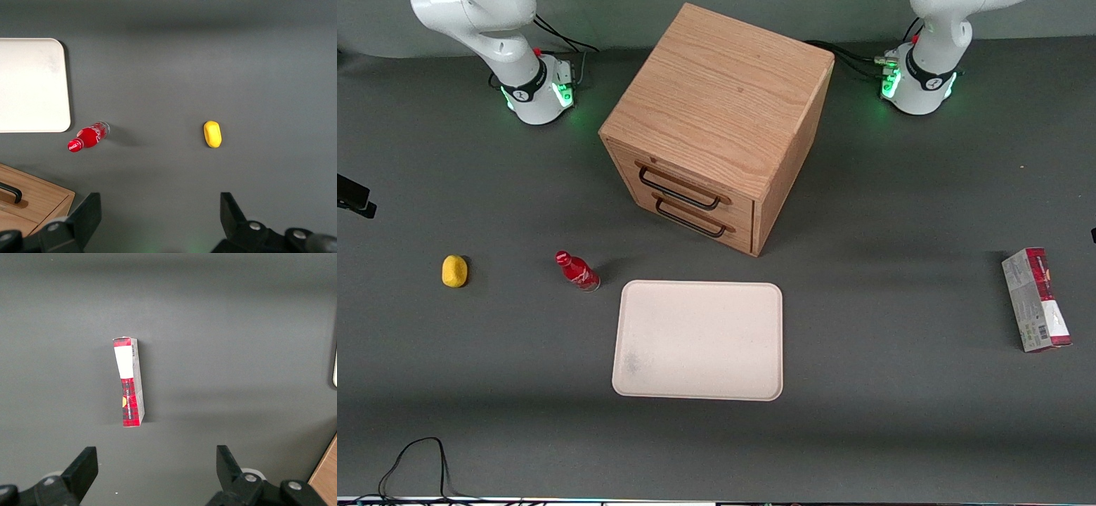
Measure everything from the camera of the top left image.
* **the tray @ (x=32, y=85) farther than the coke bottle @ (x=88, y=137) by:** 4.1 in
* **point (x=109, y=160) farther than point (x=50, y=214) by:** 4.3 in
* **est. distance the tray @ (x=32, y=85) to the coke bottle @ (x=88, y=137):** 10.9 in
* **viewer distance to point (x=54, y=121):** 23.9 in
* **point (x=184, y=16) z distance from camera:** 22.2 in
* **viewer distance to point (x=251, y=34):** 22.8 in
